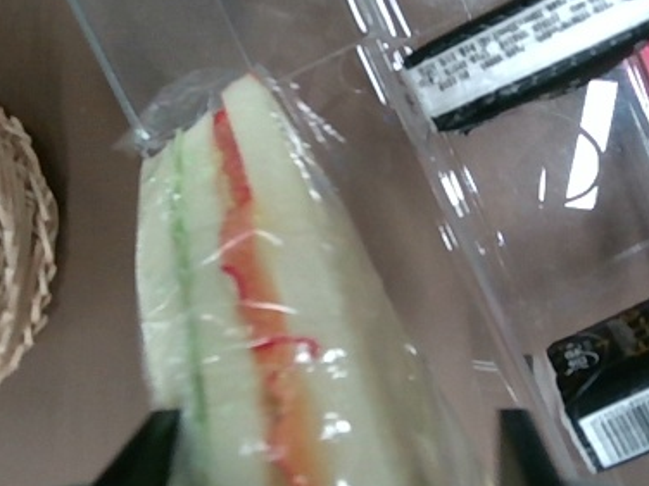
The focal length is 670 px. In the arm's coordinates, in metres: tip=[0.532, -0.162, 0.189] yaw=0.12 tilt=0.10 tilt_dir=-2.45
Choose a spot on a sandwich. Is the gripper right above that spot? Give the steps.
Sandwich: pixel (289, 388)
Spot straight below the gripper: (348, 427)
Gap right in the picture ~ -0.009 m
Gap up in the picture ~ 0.018 m
Picture right, in the arm's axes = (cos(yaw), sin(yaw)) = (cos(0.12), sin(0.12)) = (0.993, 0.120)
Picture up, in the arm's axes = (-sin(yaw), cos(yaw)) = (-0.120, 0.993)
Move = gap right * picture right + gap up * picture up = -0.009 * (0.993, 0.120) + 0.018 * (-0.120, 0.993) = (-0.011, 0.017) m
Goal = tip + move = (0.532, -0.162) + (-0.011, 0.017) = (0.521, -0.145) m
Distance to move = sqrt((-0.011)**2 + 0.017**2) = 0.02025 m
Lined up (within 0.02 m)? 0.02025 >= 0.02, so no
